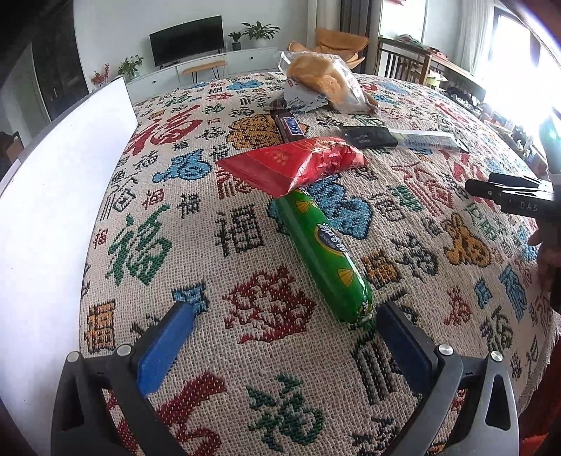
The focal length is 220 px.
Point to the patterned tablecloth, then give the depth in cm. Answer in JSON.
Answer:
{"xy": [245, 239], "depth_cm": 13.6}

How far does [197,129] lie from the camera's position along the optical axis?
0.227 m

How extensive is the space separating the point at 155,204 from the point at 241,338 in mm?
130

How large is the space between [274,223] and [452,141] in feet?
0.913

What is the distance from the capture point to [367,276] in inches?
4.77

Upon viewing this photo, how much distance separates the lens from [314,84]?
209 mm

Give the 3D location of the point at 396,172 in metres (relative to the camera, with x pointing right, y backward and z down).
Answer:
(0.105, -0.176, -0.064)

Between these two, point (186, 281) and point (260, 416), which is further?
point (186, 281)

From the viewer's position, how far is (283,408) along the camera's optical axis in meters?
0.081

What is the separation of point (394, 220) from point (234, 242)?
115mm

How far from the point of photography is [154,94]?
1.746 metres

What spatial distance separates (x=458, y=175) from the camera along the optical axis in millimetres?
186

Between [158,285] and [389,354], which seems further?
[158,285]

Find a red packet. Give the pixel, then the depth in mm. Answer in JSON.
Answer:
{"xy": [290, 162], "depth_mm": 114}

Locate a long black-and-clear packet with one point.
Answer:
(400, 137)

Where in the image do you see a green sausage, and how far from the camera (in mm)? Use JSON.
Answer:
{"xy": [324, 255], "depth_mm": 106}

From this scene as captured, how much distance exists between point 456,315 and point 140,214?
0.818 ft

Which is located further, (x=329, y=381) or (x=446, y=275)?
(x=446, y=275)

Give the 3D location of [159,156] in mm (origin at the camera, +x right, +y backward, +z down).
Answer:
(-138, -197, -94)

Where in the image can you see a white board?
(56,196)

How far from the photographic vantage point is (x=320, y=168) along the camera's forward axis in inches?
5.27

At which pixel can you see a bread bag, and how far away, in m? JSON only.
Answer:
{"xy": [325, 79], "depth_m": 0.200}

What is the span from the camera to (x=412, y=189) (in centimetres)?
16.5
